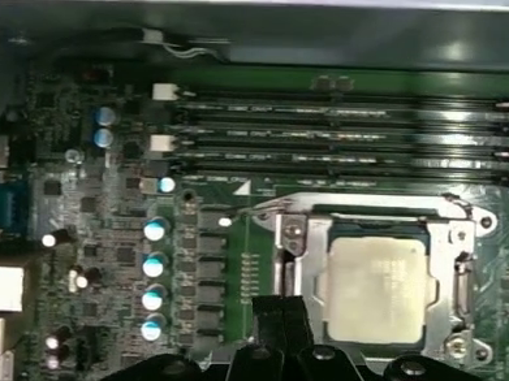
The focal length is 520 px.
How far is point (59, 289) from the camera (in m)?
0.219
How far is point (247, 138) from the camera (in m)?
0.218
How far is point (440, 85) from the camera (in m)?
0.217
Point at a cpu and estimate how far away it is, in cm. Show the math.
Location: (379, 288)
Endpoints: (320, 290), (427, 290)
Size in pixels = 427 - 320 = 107 px
True size ≈ 4.3 cm
Depth = focal length × true size / size in pixels = 520 × 4.3 / 107 = 20.9 cm
